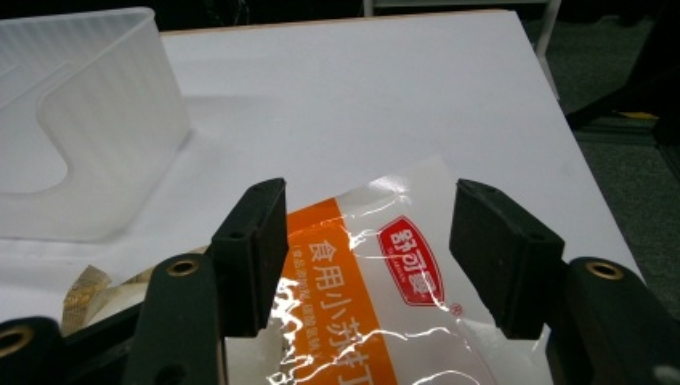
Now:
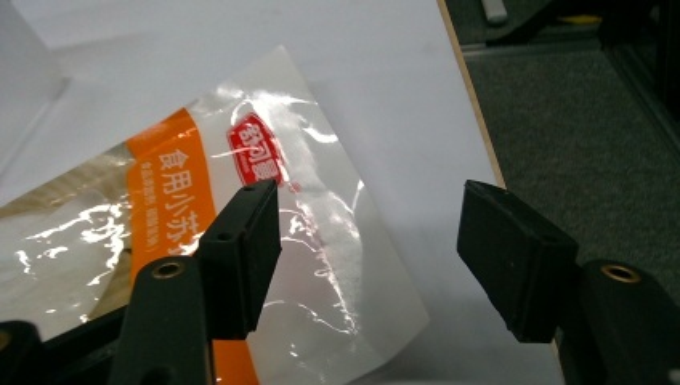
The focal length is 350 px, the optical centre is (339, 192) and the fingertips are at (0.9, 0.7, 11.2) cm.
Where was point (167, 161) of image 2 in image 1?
[317, 252]
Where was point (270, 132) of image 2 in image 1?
[424, 241]
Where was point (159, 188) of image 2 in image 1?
[312, 282]
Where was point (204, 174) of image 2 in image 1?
[356, 274]
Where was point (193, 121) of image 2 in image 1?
[340, 213]
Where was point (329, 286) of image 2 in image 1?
out of view
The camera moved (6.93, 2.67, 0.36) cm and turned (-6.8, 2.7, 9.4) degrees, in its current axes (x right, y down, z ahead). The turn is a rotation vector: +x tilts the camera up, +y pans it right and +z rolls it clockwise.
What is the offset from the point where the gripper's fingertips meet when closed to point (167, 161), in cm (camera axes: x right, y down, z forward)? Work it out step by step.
Match in image 1: (317, 252)
Lens distortion: small
Corrected for the turn = (317, 252) rotated by (6.8, -2.7, -9.4) degrees = (307, 214)
Disparity in x = 307 - 167 = 140 px
Pixels from centre = 307 - 339 = -32 px
Depth = (focal length * move right - pixels from centre * move ahead) / disparity = (350 * 6.93 - (-32) * 0.36) / 140 = (2425.5 - (-11.52)) / 140 = 2437.02 / 140 = 17.4 cm
Right of the camera = (x - centre x) * depth / focal length = (167 - 339) * 17.4 / 350 = -8.6 cm
Down from the camera = (y - centre y) * depth / focal length = (161 - 192) * 17.4 / 350 = -1.5 cm
Offset = (right, down, depth) - fingertips = (-8.6, -1.5, 17.4) - (0.9, 0.7, 11.2) = (-9.5, -2.2, 6.2) cm
Between the fingers? no
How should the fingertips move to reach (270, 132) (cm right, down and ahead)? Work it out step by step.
Match in image 1: (424, 241)
Lens distortion: small
Corrected for the turn = (424, 241) rotated by (6.8, -2.7, -9.4) degrees = (410, 186)
Disparity in x = 410 - 270 = 140 px
Pixels from centre = 410 - 339 = 71 px
Depth = (focal length * move right - pixels from centre * move ahead) / disparity = (350 * 6.93 - 71 * 0.36) / 140 = (2425.5 - 25.56) / 140 = 2399.94 / 140 = 17.1 cm
Right of the camera = (x - centre x) * depth / focal length = (270 - 339) * 17.1 / 350 = -3.4 cm
Down from the camera = (y - centre y) * depth / focal length = (132 - 192) * 17.1 / 350 = -2.9 cm
Offset = (right, down, depth) - fingertips = (-3.4, -2.9, 17.1) - (0.9, 0.7, 11.2) = (-4.3, -3.6, 5.9) cm
Between the fingers? no
